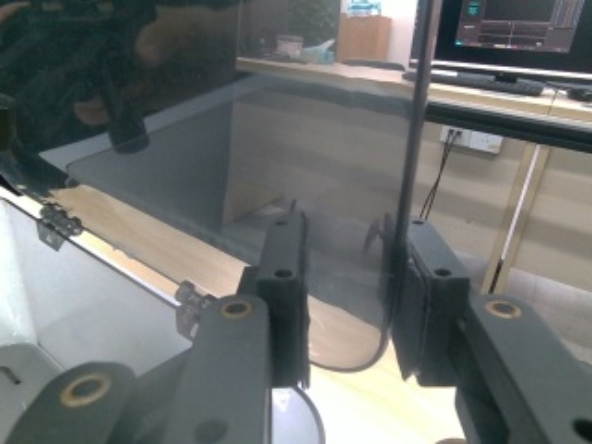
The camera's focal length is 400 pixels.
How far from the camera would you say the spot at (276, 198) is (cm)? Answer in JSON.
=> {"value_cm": 10.5}
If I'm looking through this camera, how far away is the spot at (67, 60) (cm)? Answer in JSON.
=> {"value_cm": 16.9}
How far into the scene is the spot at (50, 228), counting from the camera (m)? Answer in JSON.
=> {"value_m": 0.190}
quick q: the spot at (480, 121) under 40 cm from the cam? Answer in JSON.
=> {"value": false}
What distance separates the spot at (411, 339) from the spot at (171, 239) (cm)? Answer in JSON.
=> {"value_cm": 10.6}
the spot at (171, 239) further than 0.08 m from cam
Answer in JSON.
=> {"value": true}
